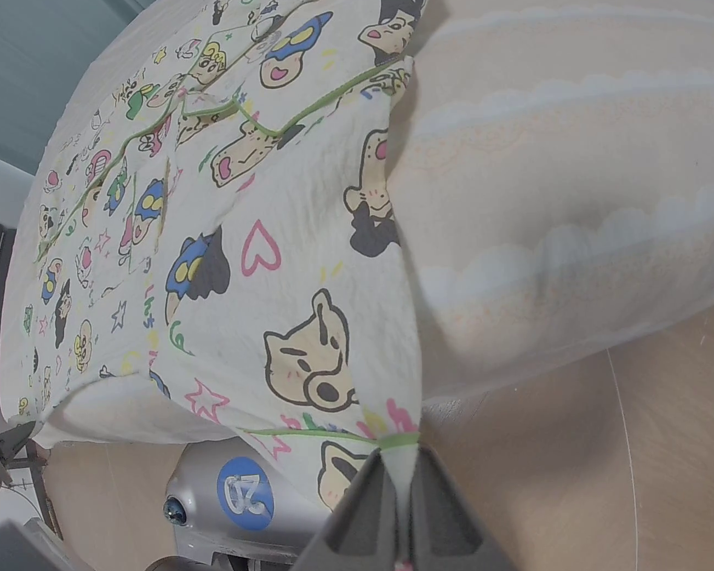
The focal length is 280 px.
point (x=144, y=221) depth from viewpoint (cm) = 17.8
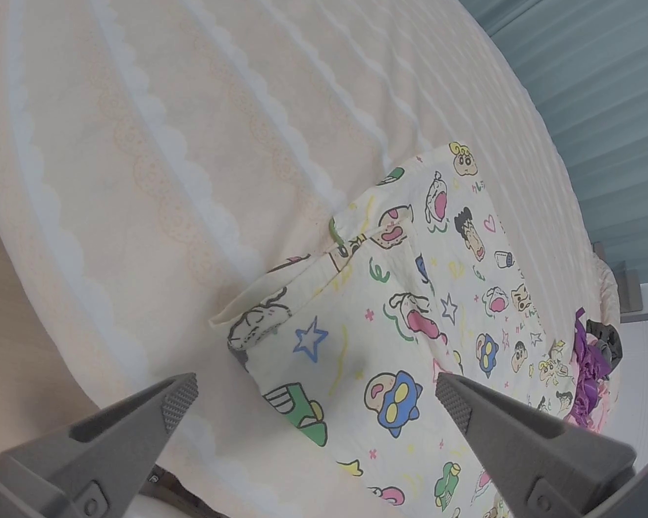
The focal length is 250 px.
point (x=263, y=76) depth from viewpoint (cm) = 16.5
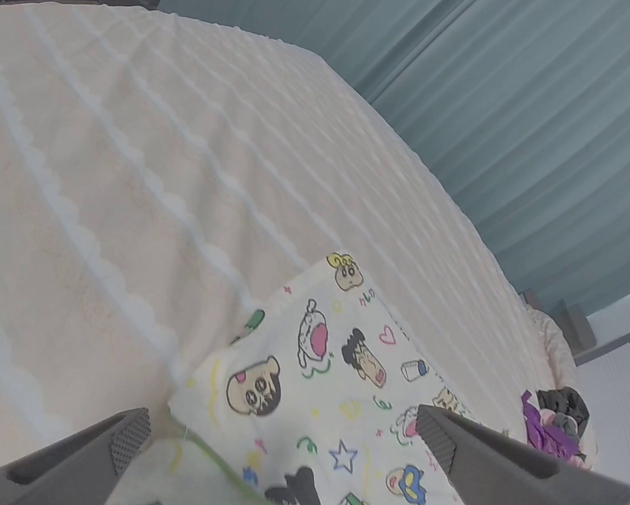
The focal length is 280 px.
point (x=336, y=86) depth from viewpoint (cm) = 87.5
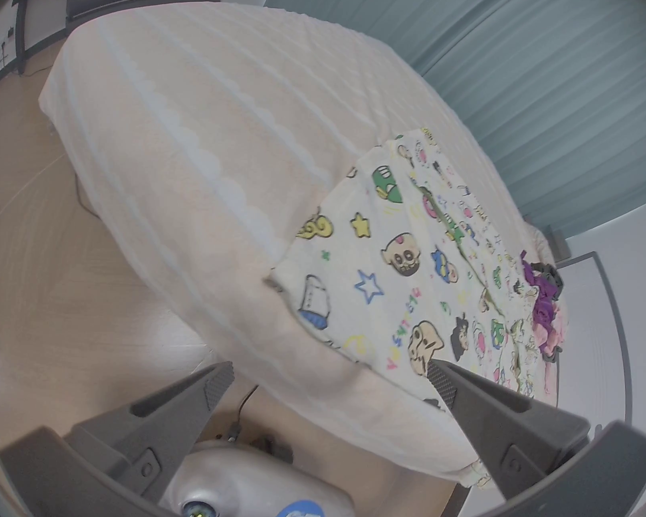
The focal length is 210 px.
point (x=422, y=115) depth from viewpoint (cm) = 45.8
